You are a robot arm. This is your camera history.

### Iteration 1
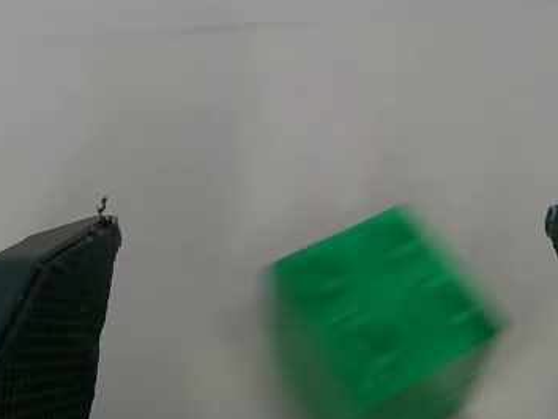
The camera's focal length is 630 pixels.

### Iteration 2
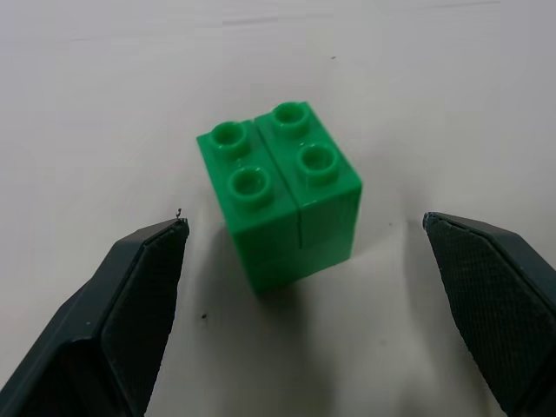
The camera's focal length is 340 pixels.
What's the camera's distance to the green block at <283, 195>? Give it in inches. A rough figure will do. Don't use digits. Three inches.

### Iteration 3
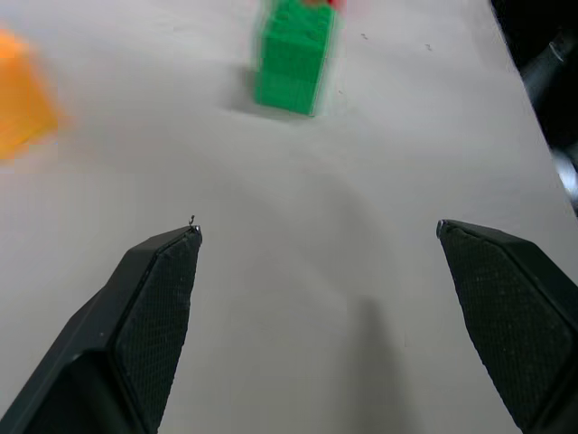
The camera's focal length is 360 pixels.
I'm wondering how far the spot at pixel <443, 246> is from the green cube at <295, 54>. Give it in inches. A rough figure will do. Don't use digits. Five inches.
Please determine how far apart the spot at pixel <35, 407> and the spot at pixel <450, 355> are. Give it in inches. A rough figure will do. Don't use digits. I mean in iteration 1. Three inches.
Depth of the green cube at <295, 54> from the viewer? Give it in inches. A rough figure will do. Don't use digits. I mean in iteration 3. Seven inches.
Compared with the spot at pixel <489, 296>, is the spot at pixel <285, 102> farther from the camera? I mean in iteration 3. Yes.
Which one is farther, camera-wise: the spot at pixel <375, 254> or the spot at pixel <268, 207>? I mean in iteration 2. The spot at pixel <375, 254>.
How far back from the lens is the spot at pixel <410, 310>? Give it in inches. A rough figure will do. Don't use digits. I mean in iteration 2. Four inches.
